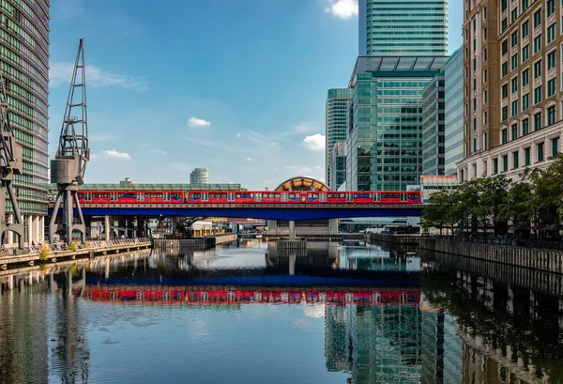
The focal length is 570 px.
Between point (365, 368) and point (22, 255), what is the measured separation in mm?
61804

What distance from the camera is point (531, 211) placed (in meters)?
67.4

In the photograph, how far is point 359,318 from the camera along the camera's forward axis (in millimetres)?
41969

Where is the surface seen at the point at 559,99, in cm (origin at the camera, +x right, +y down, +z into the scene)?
(3917, -1295, 7956)

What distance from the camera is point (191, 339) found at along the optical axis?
34.2 m

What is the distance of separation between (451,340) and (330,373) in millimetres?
10195

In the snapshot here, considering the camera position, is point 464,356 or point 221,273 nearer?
point 464,356

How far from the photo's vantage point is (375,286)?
62.5 metres

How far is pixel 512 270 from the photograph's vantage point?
68.5 metres

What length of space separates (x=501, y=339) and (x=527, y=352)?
3.13 meters

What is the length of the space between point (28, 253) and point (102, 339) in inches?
2063

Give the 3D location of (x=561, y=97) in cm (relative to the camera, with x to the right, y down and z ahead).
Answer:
(3915, -1325, 7900)

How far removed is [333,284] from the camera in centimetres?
6456

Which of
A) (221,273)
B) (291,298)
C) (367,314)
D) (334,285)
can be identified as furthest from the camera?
(221,273)

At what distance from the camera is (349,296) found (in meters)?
54.6

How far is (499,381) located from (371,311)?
19807 mm

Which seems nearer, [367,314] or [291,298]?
[367,314]

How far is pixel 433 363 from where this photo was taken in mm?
29141

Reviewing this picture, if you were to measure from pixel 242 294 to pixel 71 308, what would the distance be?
1692 centimetres

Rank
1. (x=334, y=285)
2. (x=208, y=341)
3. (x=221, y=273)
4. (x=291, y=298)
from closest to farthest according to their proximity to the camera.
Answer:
(x=208, y=341), (x=291, y=298), (x=334, y=285), (x=221, y=273)

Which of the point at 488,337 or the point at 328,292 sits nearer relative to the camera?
the point at 488,337

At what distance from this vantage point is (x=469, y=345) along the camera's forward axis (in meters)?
32.4

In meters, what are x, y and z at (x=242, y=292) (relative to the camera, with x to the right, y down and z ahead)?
(-3.95, 10.19, 57.38)
